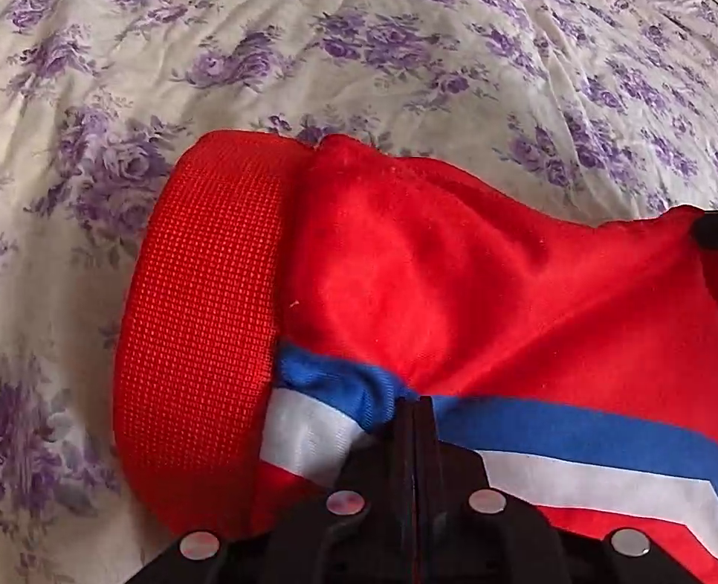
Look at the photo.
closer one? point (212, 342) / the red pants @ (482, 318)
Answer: point (212, 342)
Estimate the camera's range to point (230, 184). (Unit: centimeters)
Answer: 11.3 centimeters
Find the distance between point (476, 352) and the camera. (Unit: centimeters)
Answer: 12.7 centimeters
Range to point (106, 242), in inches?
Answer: 5.1 inches
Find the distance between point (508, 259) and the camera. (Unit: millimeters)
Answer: 130 millimeters
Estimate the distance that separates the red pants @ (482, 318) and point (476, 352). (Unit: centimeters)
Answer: 1.0 centimeters
